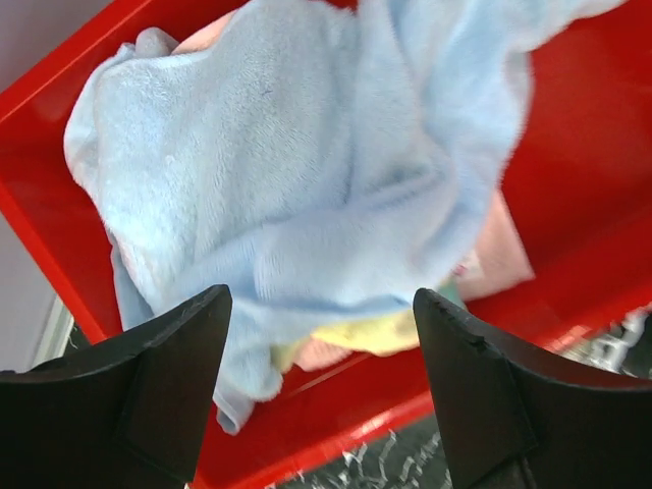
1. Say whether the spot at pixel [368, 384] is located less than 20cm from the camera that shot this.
No
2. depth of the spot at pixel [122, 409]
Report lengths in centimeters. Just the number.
7.4
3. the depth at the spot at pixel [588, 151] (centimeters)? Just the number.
27.5
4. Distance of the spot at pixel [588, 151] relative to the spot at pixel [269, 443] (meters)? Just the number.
0.302
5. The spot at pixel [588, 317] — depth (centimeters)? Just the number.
21.7
